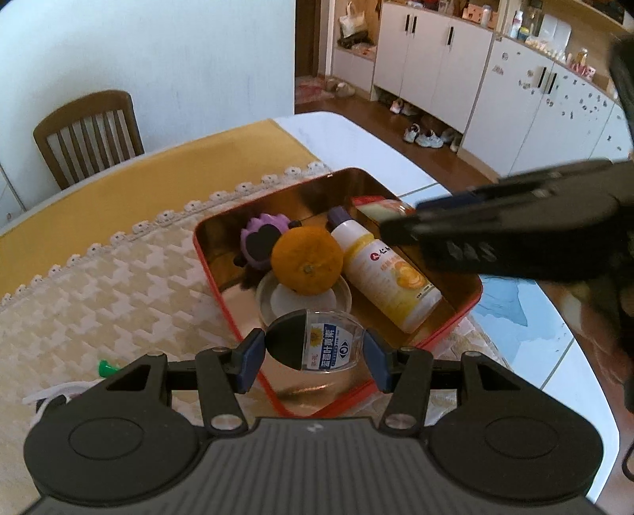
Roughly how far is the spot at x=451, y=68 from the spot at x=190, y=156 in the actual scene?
I'd say 192.8 cm.
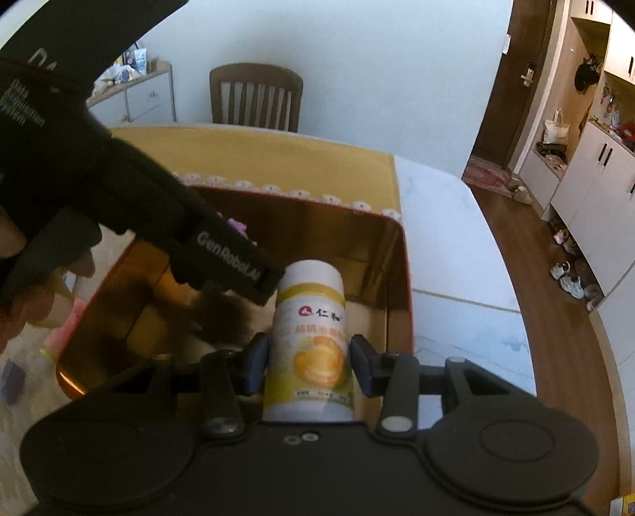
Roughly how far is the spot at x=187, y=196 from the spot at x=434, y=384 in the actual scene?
I'd say 9.8 cm.
